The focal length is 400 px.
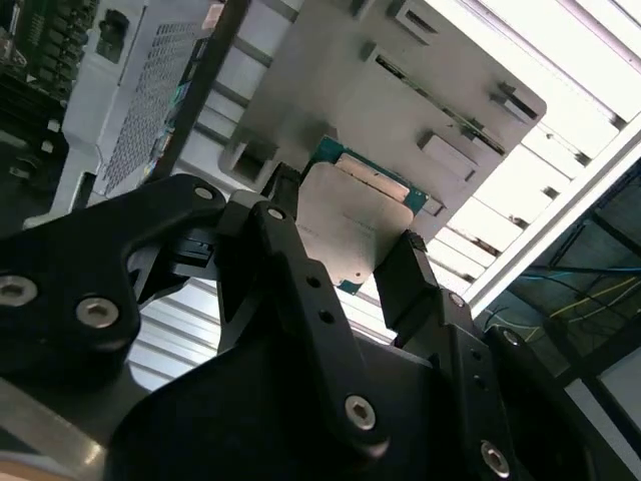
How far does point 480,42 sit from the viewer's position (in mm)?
317

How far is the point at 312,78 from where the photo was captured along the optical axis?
1.063 ft

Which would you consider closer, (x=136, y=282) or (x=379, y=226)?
(x=136, y=282)

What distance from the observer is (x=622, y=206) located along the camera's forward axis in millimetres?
1263

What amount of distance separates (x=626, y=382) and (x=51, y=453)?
5.026 feet

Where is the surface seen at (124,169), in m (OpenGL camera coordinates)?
(-0.126, 0.044, -0.255)

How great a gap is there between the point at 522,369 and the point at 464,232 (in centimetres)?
31.9

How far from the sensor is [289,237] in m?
0.102

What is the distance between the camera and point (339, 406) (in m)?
0.062

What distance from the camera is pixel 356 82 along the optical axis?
326 mm

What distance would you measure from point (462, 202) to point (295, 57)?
20.2cm

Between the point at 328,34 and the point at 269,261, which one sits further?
the point at 328,34

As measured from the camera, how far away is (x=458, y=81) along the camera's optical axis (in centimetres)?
32.6

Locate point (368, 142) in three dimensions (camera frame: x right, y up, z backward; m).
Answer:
(0.043, 0.084, -0.351)

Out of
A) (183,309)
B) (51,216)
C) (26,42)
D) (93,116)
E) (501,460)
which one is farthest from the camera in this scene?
(183,309)

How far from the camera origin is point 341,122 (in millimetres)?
342

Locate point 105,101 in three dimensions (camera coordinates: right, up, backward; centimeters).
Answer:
(-9.5, 6.1, -17.5)

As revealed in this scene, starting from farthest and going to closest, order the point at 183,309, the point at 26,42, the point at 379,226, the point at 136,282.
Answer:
1. the point at 183,309
2. the point at 26,42
3. the point at 379,226
4. the point at 136,282

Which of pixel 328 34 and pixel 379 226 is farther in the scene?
pixel 328 34

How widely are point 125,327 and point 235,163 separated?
271 mm

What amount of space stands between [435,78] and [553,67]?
4.00 inches

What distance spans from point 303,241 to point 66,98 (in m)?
0.285

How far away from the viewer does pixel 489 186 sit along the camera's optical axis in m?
0.379
